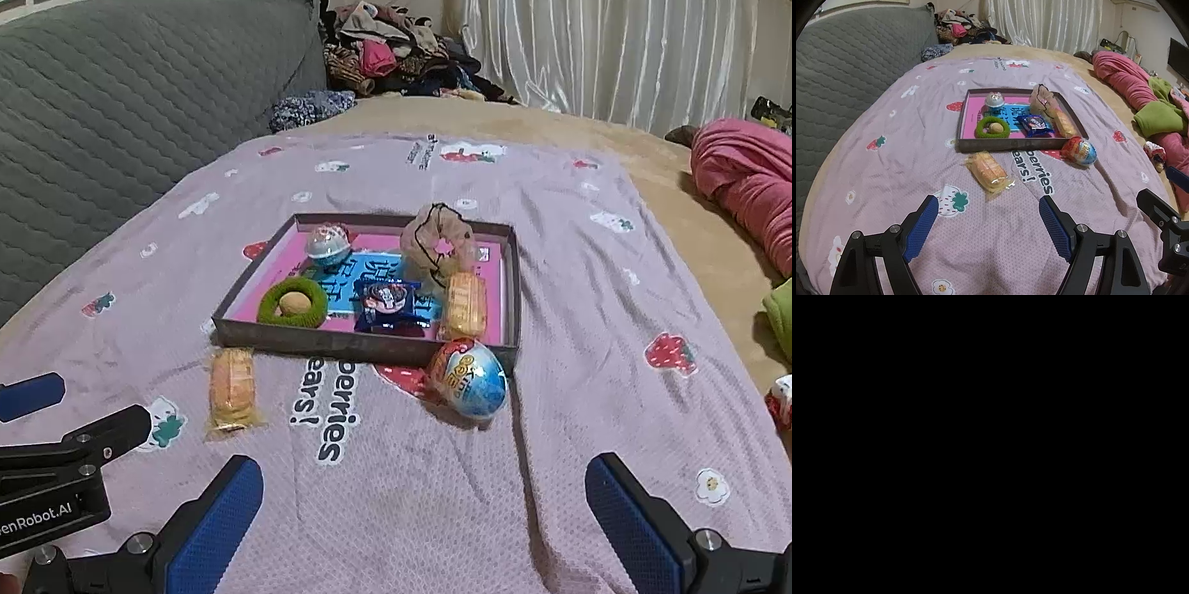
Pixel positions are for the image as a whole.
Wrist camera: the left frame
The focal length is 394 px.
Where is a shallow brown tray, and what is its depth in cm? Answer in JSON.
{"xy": [366, 345], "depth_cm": 34.9}
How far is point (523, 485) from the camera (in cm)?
25.6
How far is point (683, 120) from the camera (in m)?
2.027
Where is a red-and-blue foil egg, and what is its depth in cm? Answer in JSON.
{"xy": [473, 377], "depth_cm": 28.4}
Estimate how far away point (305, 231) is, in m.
0.526
